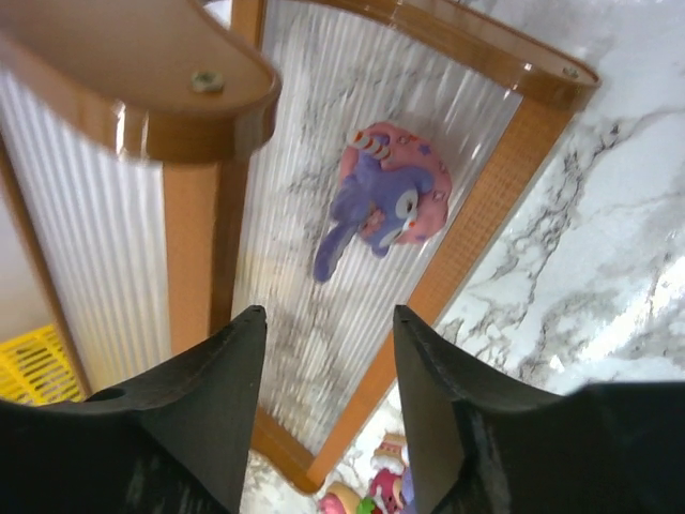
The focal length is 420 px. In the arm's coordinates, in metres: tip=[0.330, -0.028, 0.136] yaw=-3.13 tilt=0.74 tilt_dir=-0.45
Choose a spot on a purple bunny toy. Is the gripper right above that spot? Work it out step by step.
Purple bunny toy: pixel (375, 206)
Spot straight below the gripper: (436, 229)
Error right in the picture ≈ -0.013 m
Error up in the picture ≈ 0.021 m
Picture right, in the arm's axes = (cos(yaw), sin(yaw)) = (cos(-3.13), sin(-3.13)) = (-1.000, -0.012)
Picture up, in the arm's axes = (-sin(yaw), cos(yaw)) = (0.012, -1.000)
Move = error right × picture right + error up × picture up = -0.013 × (-1.000, -0.012) + 0.021 × (0.012, -1.000) = (0.013, -0.021) m
Goal = tip + move = (0.330, -0.028) + (0.013, -0.021) = (0.343, -0.049) m
Distance to move = √(0.013² + (-0.021)²) = 0.025 m
Lined up (within 0.02 m)? 0.025 ≥ 0.02, so no
